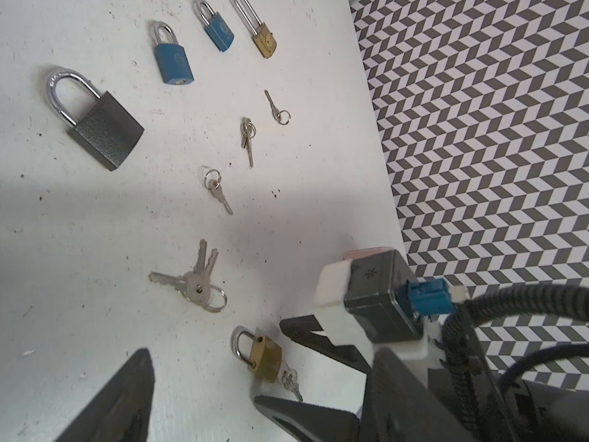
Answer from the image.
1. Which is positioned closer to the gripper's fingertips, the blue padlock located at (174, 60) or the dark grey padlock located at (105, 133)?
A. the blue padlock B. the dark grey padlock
B. the dark grey padlock
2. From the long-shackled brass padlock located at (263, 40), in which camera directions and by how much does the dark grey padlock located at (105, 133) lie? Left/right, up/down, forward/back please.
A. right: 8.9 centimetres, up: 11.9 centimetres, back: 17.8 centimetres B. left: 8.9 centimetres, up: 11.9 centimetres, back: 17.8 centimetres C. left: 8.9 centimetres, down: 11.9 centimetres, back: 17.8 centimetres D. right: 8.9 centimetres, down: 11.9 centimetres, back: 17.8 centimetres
C. left: 8.9 centimetres, down: 11.9 centimetres, back: 17.8 centimetres
